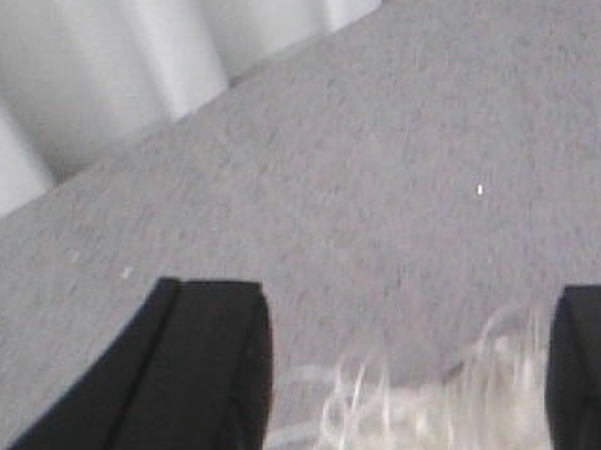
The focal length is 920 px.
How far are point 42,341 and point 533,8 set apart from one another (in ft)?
1.26

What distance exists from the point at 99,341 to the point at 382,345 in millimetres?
153

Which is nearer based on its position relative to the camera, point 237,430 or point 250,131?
point 237,430

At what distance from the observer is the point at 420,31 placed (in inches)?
25.31

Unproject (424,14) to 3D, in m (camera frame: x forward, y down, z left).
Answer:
(0.655, -0.152, -0.089)

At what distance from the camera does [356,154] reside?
0.57m

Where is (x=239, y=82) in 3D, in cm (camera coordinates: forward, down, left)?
(64.4, -9.9, 4.3)

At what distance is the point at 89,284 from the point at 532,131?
0.27m

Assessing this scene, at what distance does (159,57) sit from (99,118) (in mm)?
60

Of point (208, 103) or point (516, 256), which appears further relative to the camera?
point (208, 103)

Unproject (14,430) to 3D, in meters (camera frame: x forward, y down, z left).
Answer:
(0.495, 0.099, 0.139)

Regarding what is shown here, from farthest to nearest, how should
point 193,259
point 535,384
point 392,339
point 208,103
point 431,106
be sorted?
1. point 208,103
2. point 431,106
3. point 193,259
4. point 392,339
5. point 535,384

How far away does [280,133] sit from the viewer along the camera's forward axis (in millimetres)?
600

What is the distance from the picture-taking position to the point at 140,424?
9.1 centimetres

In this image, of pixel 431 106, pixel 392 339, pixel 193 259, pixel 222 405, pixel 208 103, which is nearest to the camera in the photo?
pixel 222 405

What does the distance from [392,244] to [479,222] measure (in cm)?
5.1

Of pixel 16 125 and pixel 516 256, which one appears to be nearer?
pixel 516 256

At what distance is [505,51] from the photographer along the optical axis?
1.999ft

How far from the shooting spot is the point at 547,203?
0.52m

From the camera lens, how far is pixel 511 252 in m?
0.50

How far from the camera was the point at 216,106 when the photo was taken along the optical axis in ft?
2.07

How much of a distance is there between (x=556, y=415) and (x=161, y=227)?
0.47m

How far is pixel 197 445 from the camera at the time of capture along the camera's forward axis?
0.09 m
